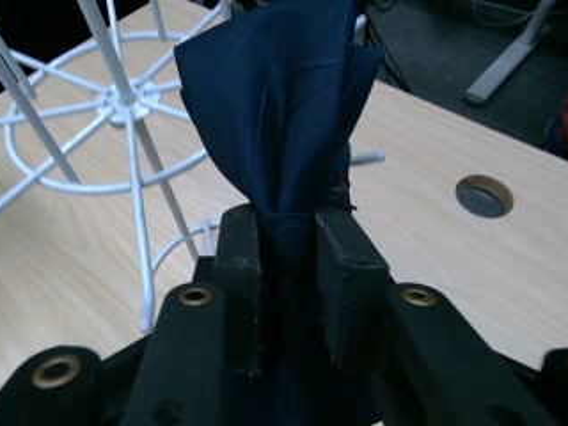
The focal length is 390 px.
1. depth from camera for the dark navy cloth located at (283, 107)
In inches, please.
Approx. 3.7 in
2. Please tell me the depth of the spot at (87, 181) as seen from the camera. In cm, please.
Approx. 39.0 cm
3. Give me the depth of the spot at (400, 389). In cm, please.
Approx. 6.8 cm
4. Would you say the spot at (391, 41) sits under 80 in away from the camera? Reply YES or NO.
YES
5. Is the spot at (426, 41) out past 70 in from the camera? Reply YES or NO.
NO
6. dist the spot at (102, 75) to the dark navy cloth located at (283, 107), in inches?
Approx. 19.3 in
